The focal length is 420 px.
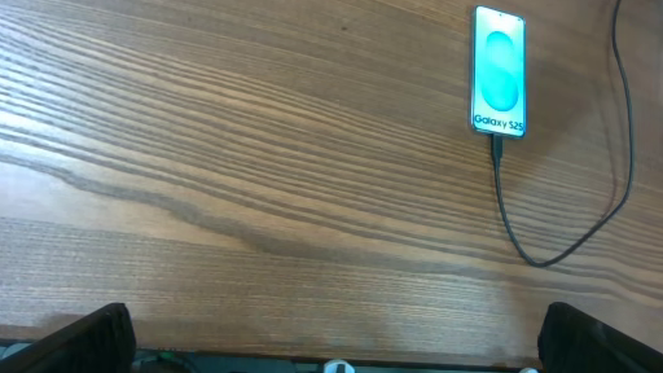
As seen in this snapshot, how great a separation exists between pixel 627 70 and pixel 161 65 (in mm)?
563

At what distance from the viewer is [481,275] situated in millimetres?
430

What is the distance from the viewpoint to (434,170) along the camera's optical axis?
425 millimetres

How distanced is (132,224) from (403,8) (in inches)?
13.13

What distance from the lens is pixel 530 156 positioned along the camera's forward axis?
0.466 metres

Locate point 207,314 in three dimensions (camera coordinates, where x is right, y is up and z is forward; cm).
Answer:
(-10.1, -10.4, 34.6)

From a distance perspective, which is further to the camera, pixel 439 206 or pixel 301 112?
pixel 439 206

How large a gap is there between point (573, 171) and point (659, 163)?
154mm

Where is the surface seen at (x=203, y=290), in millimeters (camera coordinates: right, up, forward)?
(-104, -85, 347)

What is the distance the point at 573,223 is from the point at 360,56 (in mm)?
310

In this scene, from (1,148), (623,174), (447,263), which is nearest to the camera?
(1,148)

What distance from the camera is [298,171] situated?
0.381 m

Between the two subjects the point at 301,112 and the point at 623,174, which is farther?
the point at 623,174

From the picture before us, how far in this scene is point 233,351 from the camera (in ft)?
1.147

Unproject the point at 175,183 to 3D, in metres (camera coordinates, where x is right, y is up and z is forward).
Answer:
(-0.128, 0.003, 0.348)

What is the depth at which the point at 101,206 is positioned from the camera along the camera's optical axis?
0.330 meters

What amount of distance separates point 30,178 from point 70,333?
11.83 inches

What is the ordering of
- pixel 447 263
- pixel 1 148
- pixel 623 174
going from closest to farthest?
pixel 1 148 < pixel 447 263 < pixel 623 174

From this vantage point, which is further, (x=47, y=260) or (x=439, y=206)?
(x=439, y=206)

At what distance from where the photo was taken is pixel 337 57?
1.327ft

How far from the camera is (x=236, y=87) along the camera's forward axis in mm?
372

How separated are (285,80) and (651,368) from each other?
35.8 cm

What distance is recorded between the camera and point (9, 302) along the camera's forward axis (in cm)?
30.6
